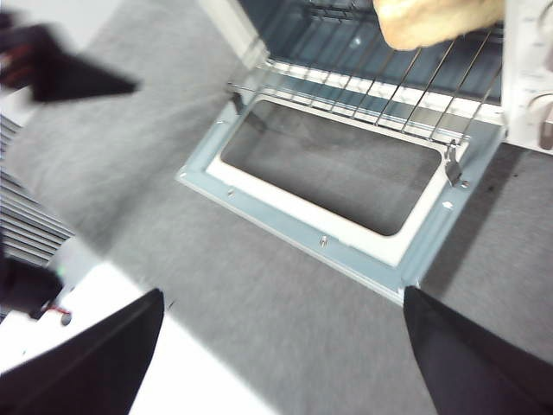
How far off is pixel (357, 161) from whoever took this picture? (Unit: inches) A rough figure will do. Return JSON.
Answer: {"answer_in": 16}
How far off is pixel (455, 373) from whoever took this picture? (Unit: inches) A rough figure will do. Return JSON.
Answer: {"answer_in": 4}
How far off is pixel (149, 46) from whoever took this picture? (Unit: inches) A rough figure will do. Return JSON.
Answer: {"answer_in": 26}
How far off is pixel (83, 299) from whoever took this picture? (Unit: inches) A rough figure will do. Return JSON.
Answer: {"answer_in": 19}
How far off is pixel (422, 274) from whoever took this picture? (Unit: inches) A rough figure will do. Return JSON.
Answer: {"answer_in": 12}
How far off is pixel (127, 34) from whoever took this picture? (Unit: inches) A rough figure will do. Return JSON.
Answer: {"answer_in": 28}
